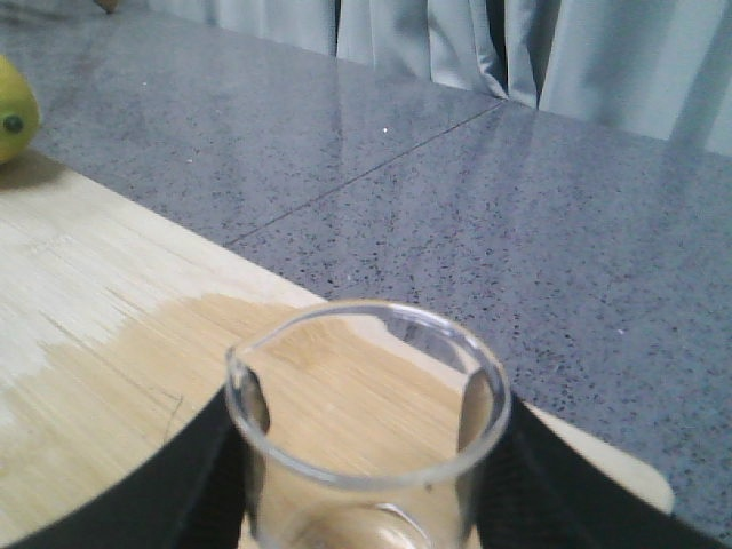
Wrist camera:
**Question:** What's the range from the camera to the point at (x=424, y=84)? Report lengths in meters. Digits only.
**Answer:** 0.533

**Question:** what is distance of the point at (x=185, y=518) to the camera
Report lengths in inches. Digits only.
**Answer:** 2.8

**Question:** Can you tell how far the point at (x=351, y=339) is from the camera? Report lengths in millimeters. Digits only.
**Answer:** 123

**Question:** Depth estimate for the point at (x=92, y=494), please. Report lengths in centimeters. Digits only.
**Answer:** 14.8

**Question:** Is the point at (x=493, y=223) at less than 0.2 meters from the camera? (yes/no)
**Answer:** No.

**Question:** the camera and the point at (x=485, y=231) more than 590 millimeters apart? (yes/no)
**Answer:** No.

